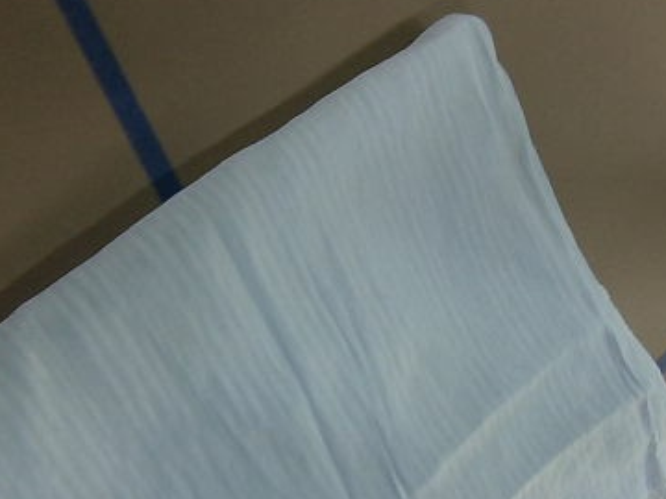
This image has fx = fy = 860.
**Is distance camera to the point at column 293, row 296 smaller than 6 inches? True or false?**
false

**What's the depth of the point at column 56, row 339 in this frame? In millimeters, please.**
~305 millimeters

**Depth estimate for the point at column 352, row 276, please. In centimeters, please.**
~37.1 centimeters

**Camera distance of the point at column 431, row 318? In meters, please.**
~0.395 meters

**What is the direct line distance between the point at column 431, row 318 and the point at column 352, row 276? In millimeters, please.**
~49 millimeters

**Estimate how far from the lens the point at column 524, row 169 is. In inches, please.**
~17.0 inches

